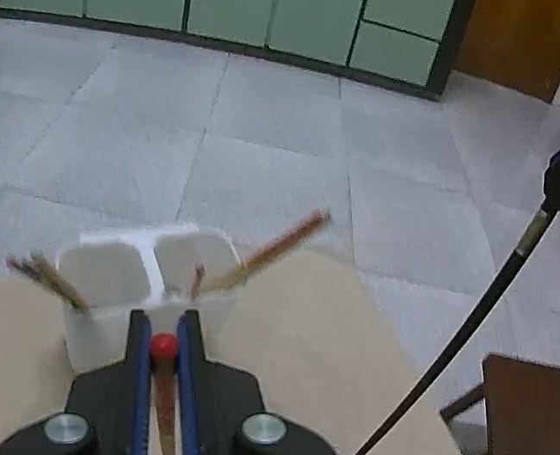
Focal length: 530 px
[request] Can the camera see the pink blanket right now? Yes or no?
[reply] no
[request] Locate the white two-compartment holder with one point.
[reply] x=124, y=276
